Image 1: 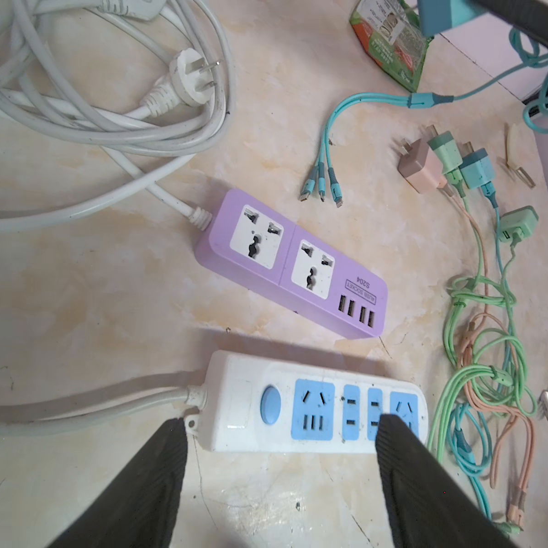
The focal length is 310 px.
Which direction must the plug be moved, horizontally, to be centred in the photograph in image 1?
Left
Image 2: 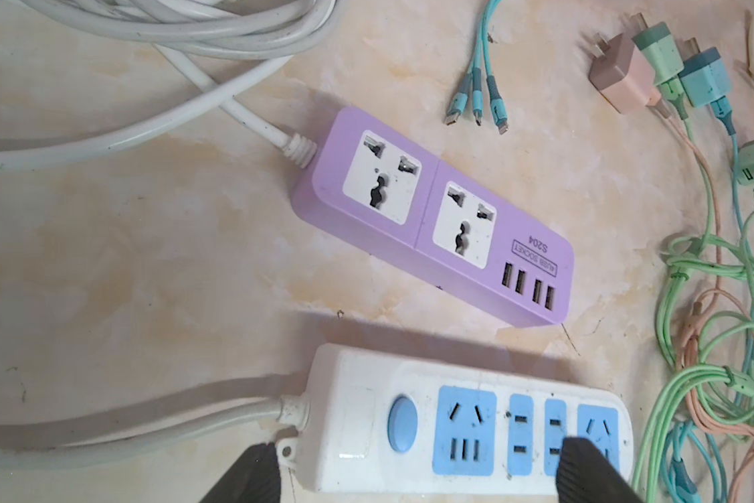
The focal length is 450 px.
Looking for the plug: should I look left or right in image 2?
Right
